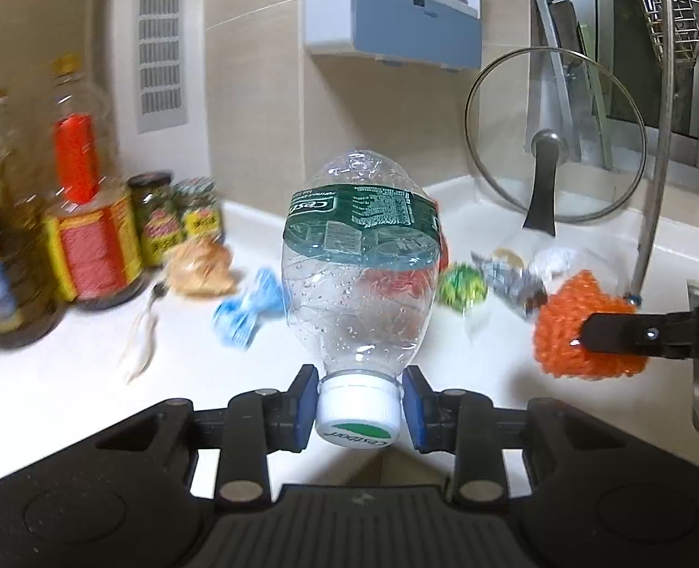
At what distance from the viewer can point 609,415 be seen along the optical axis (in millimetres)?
269

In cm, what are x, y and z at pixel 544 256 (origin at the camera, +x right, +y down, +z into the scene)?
(24.9, -3.4, 48.3)

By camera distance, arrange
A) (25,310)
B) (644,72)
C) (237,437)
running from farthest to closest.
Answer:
(644,72)
(25,310)
(237,437)

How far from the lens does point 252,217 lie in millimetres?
546

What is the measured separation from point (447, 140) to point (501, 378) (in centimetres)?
48.4

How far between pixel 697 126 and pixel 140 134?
1.030 m

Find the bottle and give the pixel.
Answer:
(359,256)

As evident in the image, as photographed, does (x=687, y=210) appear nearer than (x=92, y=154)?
No

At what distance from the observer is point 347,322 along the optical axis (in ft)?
0.494

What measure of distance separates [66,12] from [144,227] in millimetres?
394

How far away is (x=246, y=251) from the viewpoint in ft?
1.860

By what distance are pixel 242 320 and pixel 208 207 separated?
0.249 meters

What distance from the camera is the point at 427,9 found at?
16.38 inches

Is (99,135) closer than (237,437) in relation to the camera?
No

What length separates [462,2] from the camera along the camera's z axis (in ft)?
1.552

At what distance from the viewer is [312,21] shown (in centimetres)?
37.2

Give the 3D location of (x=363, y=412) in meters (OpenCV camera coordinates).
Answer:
(0.004, 0.039, 0.121)

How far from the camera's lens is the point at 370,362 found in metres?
0.143
